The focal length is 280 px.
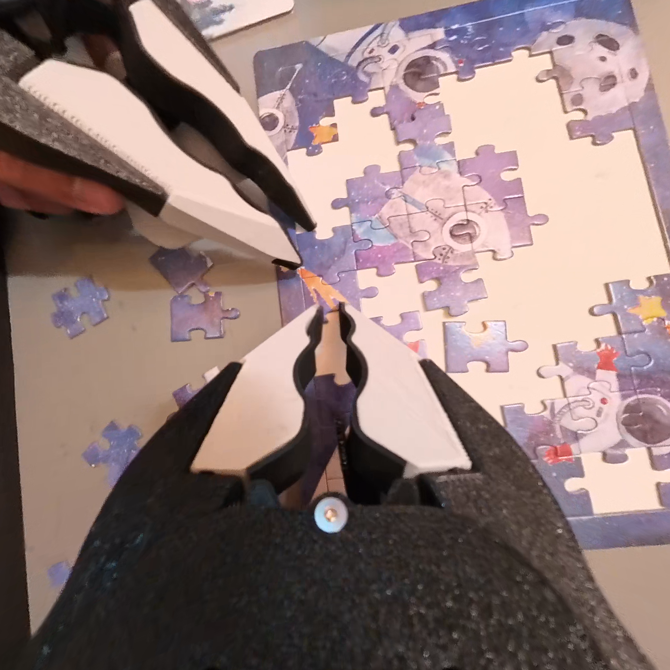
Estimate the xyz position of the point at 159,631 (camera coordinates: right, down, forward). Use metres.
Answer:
(-0.024, 0.041, 0.039)

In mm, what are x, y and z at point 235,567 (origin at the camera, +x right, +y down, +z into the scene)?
(-16, 37, 45)

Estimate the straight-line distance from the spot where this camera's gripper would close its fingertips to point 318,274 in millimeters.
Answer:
23

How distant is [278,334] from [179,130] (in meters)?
0.108

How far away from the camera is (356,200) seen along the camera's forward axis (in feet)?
0.530

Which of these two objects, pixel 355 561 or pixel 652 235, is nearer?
pixel 355 561

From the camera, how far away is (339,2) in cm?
17.6

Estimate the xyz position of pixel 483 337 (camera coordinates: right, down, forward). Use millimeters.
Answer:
(78, 1, 147)

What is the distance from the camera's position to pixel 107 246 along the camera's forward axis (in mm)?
175

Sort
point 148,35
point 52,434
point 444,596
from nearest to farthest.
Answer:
point 444,596, point 148,35, point 52,434

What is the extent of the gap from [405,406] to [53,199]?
6.19 inches

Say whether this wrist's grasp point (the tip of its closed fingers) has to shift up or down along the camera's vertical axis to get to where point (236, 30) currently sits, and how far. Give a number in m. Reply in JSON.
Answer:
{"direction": "up", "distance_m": 0.181}

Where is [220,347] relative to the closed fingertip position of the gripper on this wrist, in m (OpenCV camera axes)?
(-0.065, 0.022, 0.009)

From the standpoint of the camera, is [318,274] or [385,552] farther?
[318,274]

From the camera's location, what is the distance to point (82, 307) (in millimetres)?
171

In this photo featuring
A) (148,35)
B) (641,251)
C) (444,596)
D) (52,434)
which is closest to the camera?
(444,596)

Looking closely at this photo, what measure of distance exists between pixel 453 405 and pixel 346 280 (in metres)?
0.098

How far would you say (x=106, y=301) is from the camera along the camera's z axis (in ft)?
0.561

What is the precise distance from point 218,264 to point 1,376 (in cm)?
14.5

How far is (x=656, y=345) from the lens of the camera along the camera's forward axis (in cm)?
13.8

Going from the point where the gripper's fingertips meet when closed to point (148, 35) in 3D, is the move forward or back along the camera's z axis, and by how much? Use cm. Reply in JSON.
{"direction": "back", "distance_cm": 5.1}

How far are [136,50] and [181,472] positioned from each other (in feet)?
0.464

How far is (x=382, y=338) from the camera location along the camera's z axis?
0.107 m

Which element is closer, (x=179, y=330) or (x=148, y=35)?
(x=148, y=35)

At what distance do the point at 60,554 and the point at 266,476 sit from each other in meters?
0.187

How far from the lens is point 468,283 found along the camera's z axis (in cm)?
14.9

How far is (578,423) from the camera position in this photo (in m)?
0.138
